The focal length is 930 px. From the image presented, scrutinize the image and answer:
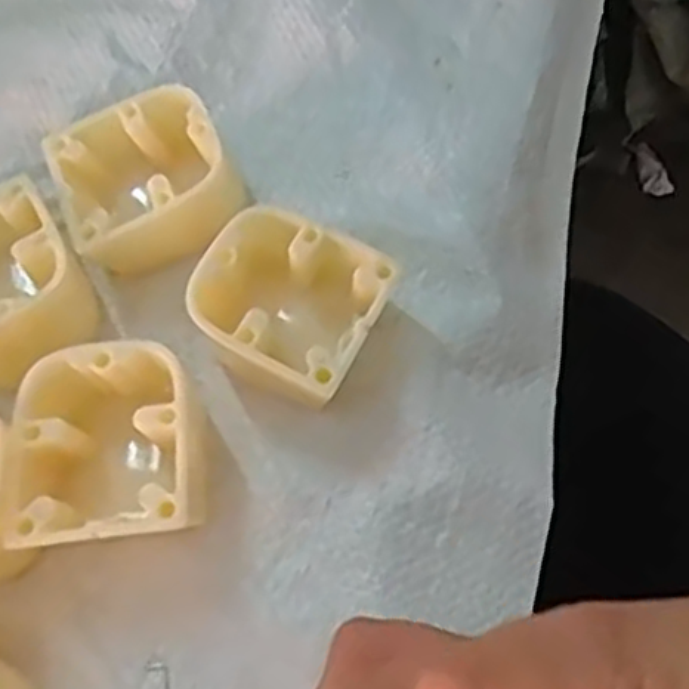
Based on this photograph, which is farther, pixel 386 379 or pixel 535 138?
pixel 535 138

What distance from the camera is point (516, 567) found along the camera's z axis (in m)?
0.283

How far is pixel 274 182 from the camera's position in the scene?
13.62 inches

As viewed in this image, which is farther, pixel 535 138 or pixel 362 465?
pixel 535 138

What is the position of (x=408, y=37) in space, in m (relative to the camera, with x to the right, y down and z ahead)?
(0.025, -0.122, 0.358)

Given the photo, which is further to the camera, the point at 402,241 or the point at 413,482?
the point at 402,241

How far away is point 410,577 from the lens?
0.280 m

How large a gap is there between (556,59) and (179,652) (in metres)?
0.261

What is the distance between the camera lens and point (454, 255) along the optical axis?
0.321 metres

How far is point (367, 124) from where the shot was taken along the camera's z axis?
346 millimetres

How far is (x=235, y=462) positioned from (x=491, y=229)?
118mm

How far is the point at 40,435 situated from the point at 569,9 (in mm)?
275

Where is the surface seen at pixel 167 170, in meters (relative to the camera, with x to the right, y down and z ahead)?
(-0.063, -0.063, 0.339)

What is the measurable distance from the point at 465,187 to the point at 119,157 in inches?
4.83

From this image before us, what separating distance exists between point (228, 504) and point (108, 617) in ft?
0.148

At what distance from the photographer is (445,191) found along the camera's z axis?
1.078ft

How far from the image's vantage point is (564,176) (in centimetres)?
36.1

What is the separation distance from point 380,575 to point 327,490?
0.103 ft

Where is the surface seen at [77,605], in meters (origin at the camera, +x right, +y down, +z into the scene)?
(-0.077, 0.075, 0.291)

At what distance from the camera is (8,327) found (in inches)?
11.73

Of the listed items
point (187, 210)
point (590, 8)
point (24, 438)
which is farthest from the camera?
point (590, 8)

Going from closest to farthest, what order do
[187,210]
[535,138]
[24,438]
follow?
[24,438], [187,210], [535,138]

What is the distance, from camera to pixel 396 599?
278mm
